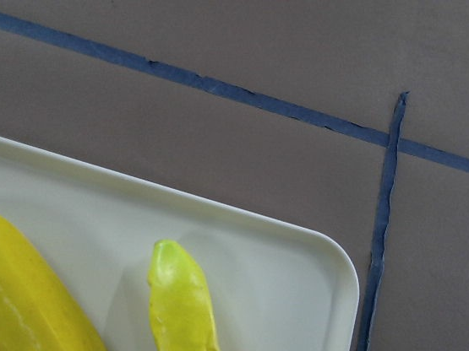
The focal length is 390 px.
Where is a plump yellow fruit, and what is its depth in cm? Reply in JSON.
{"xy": [182, 324], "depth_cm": 18.2}
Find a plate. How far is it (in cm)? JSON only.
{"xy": [284, 282], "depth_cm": 22.9}
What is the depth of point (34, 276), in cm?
17.3
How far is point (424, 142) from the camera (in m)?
0.269
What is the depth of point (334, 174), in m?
0.250
